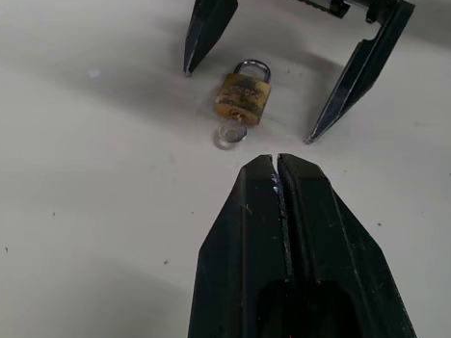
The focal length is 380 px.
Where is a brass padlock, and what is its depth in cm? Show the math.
Position in the image: (241, 100)
Opposite edges: (224, 83), (267, 98)
Size in the image = √((267 − 224)² + (98 − 83)²) = 46 px
Physical size ≈ 2.2 cm
Depth = focal length × physical size / size in the image = 380 × 2.2 / 46 = 18.2 cm
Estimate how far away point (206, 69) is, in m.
0.187
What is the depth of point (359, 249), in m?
0.066
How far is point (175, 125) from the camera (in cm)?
16.5
